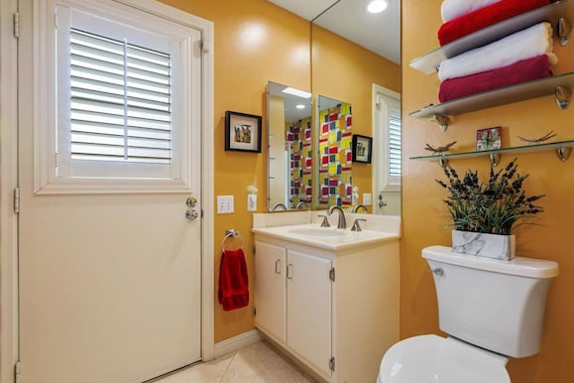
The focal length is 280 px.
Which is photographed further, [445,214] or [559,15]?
[445,214]

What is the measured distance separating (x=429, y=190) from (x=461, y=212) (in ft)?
0.87

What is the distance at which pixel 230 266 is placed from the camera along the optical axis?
1829mm

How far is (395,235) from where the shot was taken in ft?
5.56

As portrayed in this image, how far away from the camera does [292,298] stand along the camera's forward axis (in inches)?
65.7

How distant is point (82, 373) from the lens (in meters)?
1.44

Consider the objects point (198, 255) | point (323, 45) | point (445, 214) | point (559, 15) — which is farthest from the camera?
point (323, 45)

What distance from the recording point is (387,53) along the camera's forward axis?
6.02 ft

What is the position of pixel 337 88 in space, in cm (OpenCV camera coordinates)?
(40, -82, 227)

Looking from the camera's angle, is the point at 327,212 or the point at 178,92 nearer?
the point at 178,92

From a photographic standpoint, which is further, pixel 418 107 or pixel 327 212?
pixel 327 212

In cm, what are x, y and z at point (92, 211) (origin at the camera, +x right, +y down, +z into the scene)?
(-101, 11, 147)

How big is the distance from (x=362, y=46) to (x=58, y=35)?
1821 millimetres

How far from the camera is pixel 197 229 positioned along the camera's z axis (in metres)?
1.79

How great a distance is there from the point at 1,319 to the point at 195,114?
4.49 ft

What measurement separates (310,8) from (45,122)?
1.93 metres

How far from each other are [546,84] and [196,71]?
175 cm

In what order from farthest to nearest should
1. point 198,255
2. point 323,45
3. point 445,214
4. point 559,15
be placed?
point 323,45, point 198,255, point 445,214, point 559,15

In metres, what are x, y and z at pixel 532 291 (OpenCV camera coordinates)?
(0.93, 0.38, 1.08)

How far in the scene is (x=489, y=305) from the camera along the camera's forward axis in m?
1.16

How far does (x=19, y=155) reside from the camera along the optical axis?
4.25 ft

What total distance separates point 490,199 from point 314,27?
6.27ft

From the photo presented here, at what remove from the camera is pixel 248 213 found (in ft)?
6.63
